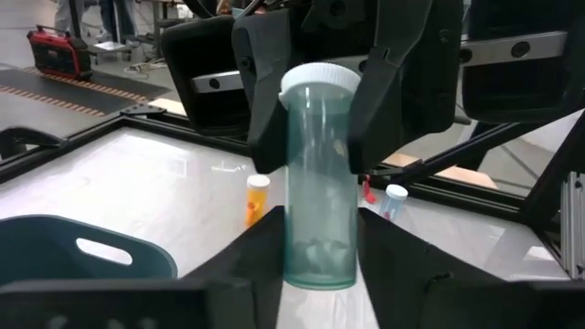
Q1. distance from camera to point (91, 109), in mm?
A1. 2455

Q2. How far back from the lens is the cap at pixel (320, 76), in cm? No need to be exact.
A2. 9

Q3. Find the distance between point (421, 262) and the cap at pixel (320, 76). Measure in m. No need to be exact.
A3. 0.06

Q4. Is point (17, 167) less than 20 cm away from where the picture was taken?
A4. No

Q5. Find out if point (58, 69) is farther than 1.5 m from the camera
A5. Yes

